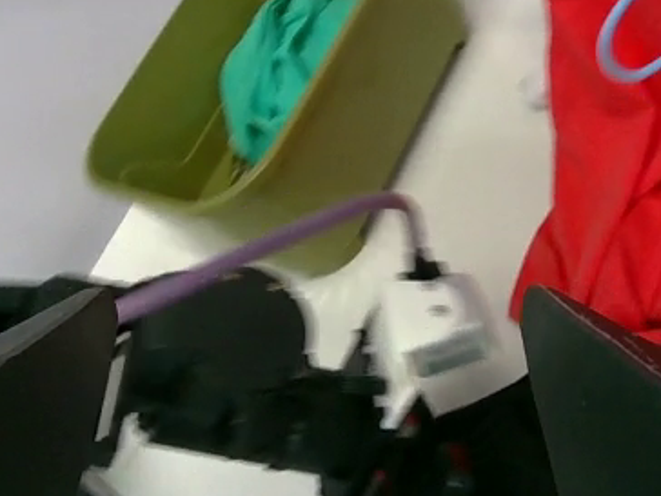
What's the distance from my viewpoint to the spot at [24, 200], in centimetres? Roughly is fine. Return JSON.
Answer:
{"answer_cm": 88}
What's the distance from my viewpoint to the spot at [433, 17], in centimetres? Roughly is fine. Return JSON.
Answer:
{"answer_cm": 67}
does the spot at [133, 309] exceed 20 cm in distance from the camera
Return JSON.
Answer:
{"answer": true}
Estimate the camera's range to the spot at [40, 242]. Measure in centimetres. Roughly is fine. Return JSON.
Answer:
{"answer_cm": 91}
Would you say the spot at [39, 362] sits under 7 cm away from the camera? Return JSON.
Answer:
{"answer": false}
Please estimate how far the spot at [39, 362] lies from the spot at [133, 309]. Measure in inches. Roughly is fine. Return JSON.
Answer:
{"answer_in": 7}
